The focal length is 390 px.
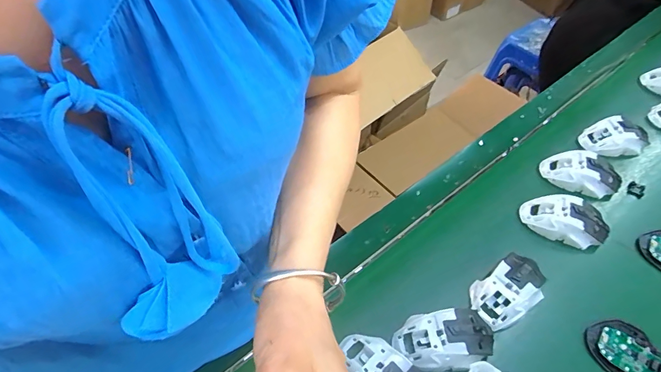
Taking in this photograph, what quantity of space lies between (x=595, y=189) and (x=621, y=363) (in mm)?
257

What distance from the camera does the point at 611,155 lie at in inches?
24.77

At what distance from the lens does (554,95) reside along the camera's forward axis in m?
0.733

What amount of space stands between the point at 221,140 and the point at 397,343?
35.6 cm

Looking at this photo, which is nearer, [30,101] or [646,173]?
[30,101]

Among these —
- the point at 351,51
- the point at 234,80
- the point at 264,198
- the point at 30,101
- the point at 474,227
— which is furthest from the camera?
the point at 474,227

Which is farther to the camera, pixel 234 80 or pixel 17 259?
pixel 234 80

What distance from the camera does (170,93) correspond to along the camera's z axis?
0.578 feet

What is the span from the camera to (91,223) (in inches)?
6.70

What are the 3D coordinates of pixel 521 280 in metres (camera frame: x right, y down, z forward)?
(0.235, 0.117, 0.472)

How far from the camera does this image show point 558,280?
502 mm

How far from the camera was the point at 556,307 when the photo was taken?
480 millimetres

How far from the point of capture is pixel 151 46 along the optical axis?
16.3 cm

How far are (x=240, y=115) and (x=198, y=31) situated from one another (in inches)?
1.64

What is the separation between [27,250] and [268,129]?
0.378 ft

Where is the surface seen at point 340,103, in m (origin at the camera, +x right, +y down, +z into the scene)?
(0.009, -0.069, 0.331)

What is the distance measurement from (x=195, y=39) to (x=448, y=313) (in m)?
0.401

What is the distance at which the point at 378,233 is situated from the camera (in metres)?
0.562

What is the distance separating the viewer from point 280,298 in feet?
0.721

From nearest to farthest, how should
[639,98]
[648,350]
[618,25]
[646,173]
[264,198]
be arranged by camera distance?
[264,198] → [648,350] → [646,173] → [639,98] → [618,25]

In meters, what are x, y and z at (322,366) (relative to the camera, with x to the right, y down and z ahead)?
(-0.004, 0.095, 0.202)

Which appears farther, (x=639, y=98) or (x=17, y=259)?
(x=639, y=98)

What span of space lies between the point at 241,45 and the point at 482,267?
476mm
